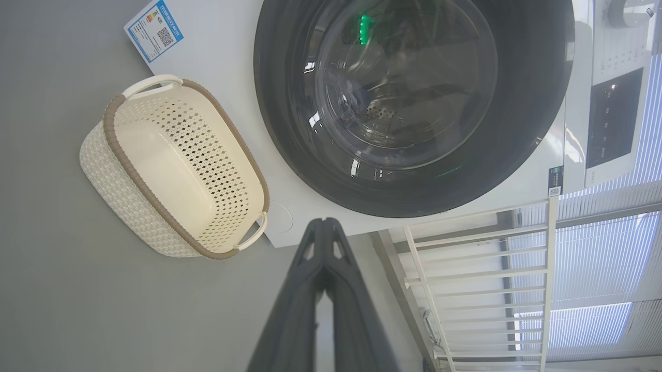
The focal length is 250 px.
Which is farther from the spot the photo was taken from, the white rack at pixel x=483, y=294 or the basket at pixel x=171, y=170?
The white rack
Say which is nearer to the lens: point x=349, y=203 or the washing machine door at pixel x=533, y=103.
The washing machine door at pixel x=533, y=103
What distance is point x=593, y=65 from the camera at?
Approx. 33.8 cm
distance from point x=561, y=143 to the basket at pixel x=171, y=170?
Approx. 68.3 cm
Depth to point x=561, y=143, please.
Approx. 39.9 cm
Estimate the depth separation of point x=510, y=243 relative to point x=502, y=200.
Approx. 87.5 cm
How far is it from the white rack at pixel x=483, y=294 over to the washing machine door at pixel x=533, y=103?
Approx. 161.8 cm
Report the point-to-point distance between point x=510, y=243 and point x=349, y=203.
Approx. 130.2 cm
